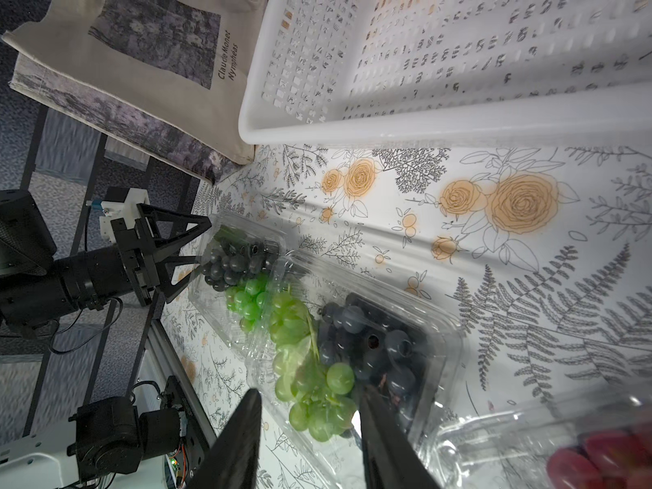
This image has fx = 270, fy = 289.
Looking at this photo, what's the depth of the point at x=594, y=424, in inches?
6.2 inches
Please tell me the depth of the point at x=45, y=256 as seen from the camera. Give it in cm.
24.6 centimeters
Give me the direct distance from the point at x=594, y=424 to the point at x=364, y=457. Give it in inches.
5.9 inches
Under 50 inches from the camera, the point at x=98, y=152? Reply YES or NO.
YES
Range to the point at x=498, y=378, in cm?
18.7 centimeters
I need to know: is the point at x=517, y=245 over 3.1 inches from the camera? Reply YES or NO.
YES
